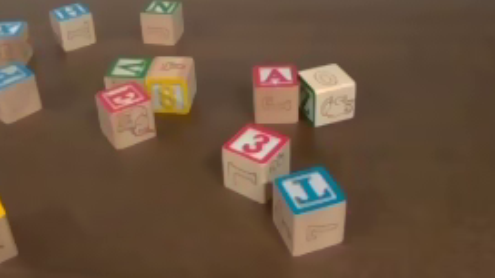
Prompt: How wide does the hand have to open to take the blue-topped cube?
Options: 22 millimetres | 12 millimetres | 76 millimetres | 41 millimetres
Response: 41 millimetres

